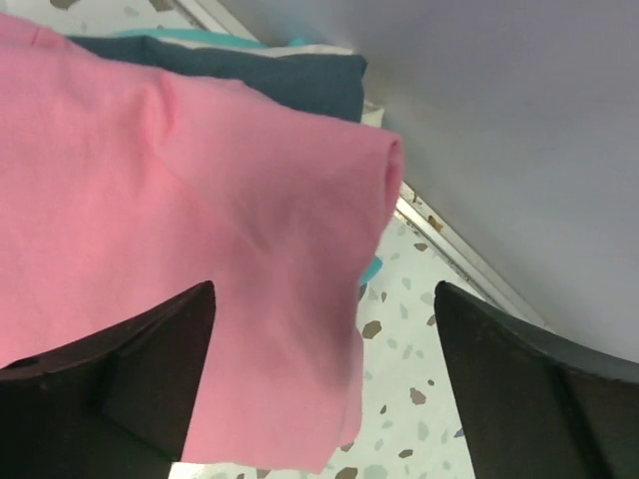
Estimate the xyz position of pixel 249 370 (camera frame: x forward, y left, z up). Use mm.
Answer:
(205, 41, -65)

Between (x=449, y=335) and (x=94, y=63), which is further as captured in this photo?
(x=94, y=63)

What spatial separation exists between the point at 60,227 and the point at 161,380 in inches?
4.51

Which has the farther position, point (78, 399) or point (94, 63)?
point (94, 63)

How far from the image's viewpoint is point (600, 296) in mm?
276

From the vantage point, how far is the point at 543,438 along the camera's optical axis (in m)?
0.08

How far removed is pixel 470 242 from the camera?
35.7 cm

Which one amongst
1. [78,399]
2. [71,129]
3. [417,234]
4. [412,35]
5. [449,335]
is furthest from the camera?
[417,234]

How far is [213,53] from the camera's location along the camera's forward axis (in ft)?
0.70

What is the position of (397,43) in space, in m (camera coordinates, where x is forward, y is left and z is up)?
(0.208, -0.037, 0.108)

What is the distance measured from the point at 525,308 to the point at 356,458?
0.692 feet

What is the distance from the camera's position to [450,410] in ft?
1.20

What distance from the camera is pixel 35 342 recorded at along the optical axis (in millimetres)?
176

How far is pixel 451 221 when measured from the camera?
1.154ft

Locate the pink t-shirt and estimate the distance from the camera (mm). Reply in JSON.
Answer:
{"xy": [181, 250], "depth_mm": 193}

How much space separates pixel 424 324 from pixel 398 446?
0.382 feet

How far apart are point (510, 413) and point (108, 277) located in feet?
0.57

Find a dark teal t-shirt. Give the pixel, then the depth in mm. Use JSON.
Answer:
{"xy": [291, 81], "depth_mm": 209}

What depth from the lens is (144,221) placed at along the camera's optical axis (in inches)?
7.35
